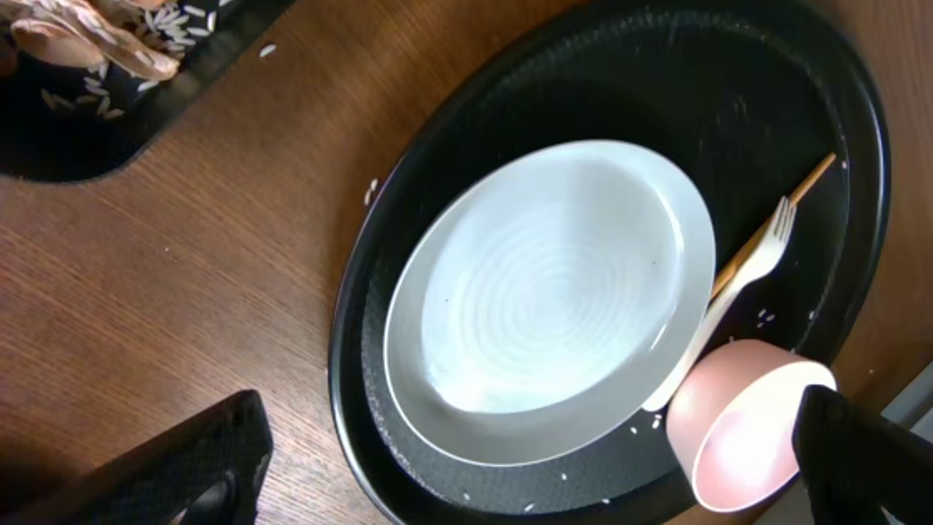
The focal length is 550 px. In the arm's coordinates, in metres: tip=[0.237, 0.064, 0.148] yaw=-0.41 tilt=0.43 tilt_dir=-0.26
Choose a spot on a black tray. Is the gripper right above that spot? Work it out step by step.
Black tray: pixel (696, 67)
Where the gripper would land: (388, 182)
Gap right in the picture ≈ 0.159 m
Gap up in the picture ≈ 0.038 m
Picture right, in the arm's axes = (cos(yaw), sin(yaw)) = (cos(-0.41), sin(-0.41)) = (0.917, -0.399)
Picture up, in the arm's axes = (-sin(yaw), cos(yaw)) = (0.399, 0.917)
Move = gap right × picture right + gap up × picture up = 0.159 × (0.917, -0.399) + 0.038 × (0.399, 0.917) = (0.161, -0.029) m
Goal = tip + move = (0.237, 0.064) + (0.161, -0.029) = (0.398, 0.035) m
Length of the move = √(0.161² + (-0.029)²) = 0.164 m
Lined up (within 0.02 m)? 0.164 ≥ 0.02, so no
